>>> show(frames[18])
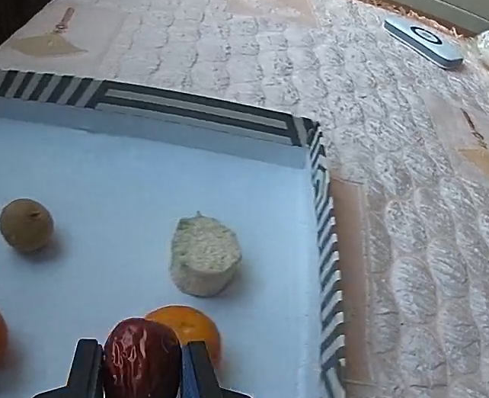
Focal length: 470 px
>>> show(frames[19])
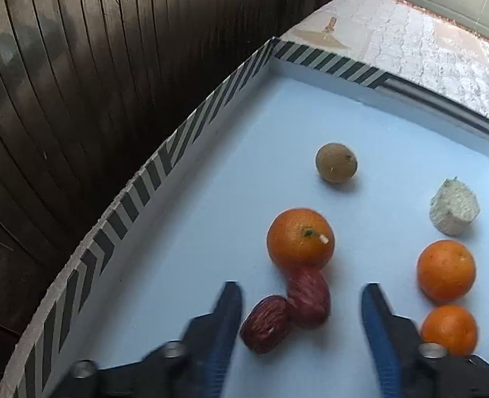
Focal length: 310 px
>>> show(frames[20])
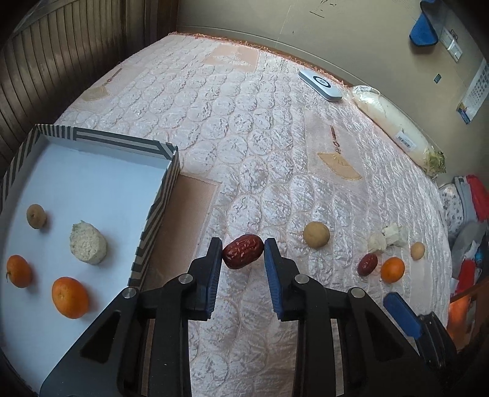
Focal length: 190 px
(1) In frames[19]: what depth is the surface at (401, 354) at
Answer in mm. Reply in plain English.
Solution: It's about 68 millimetres away.
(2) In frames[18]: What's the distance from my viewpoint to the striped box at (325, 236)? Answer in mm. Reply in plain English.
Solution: That's 219 millimetres.
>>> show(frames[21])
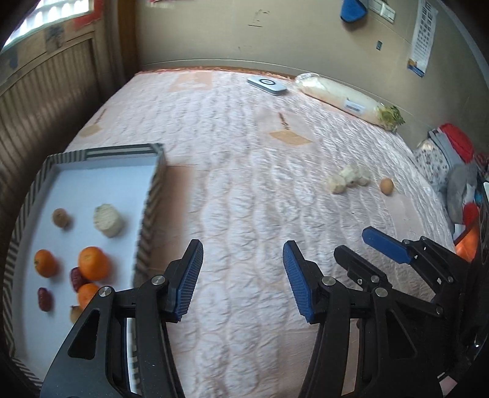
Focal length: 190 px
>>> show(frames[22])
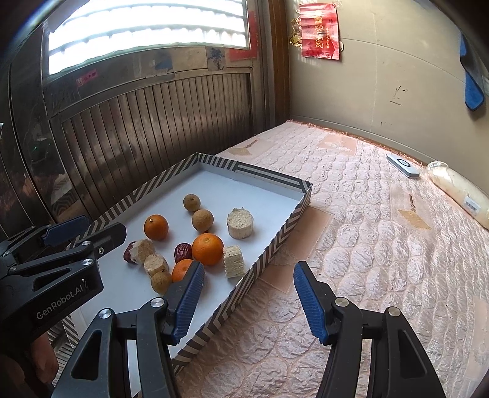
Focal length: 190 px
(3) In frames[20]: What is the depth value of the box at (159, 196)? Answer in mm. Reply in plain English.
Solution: About 122 millimetres.
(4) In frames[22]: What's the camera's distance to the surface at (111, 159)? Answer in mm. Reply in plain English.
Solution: 310 millimetres or so.
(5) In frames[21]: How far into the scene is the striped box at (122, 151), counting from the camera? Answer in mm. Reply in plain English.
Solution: 202 millimetres.
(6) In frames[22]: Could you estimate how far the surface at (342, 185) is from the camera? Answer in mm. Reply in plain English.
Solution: Looks like 296 millimetres.
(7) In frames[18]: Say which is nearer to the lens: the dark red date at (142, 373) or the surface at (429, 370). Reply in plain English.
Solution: The dark red date at (142, 373) is closest.
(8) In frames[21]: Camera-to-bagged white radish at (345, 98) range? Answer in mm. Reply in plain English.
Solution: It's about 371 millimetres away.
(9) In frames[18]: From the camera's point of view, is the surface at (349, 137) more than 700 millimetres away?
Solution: No.
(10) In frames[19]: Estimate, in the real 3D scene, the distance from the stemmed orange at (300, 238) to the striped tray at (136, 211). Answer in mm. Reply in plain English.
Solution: It comes to 82 millimetres.
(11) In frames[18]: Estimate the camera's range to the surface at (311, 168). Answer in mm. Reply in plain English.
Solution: I'd estimate 270 millimetres.
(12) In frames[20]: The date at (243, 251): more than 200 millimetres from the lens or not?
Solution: No.
